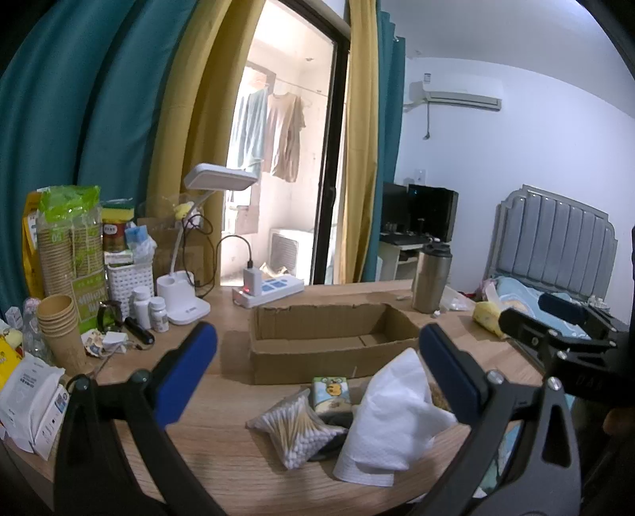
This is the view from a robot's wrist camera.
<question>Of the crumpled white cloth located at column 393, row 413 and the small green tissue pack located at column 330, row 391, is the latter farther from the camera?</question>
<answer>yes</answer>
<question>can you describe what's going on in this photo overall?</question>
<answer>two dark grippers reach over a cluttered wooden table with an open cardboard box, a crumpled white cloth or tissue, a desk lamp and various small packages. behind it are teal and yellow curtains around a glass door, with clothes hanging beyond it. on the right there's a bed with a grey padded headboard and an air conditioner up on the wall.</answer>
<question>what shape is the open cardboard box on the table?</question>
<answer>it's a shallow rectangle with an open top.</answer>
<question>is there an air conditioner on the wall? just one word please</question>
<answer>yes</answer>
